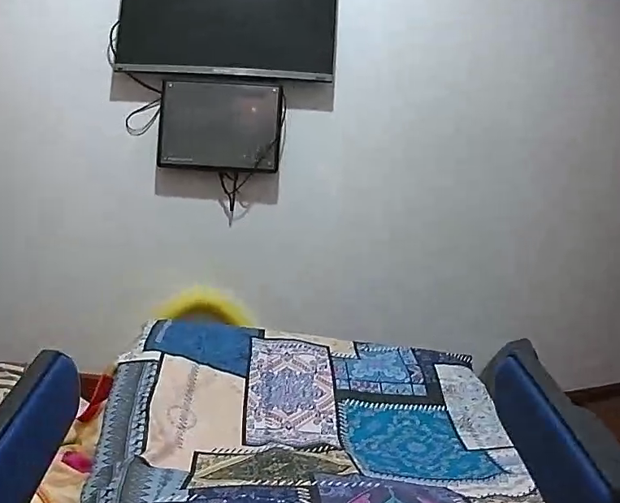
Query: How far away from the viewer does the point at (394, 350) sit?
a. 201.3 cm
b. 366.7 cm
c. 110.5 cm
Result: c
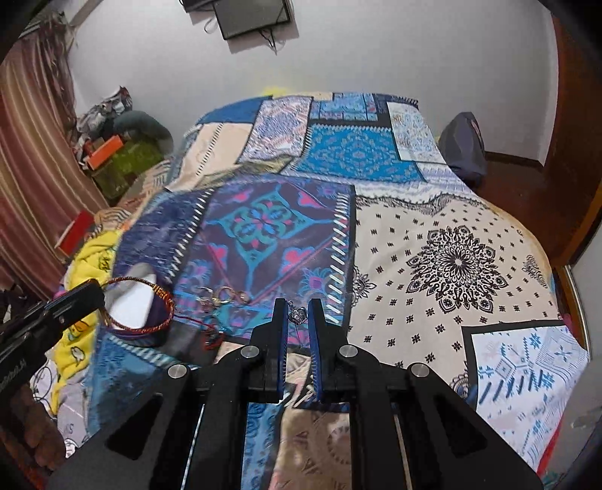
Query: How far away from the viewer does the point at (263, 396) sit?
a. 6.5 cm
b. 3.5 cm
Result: a
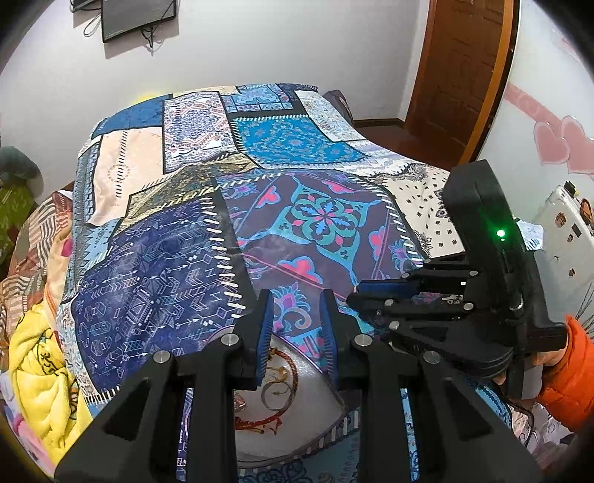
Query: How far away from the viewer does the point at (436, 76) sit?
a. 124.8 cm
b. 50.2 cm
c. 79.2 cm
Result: a
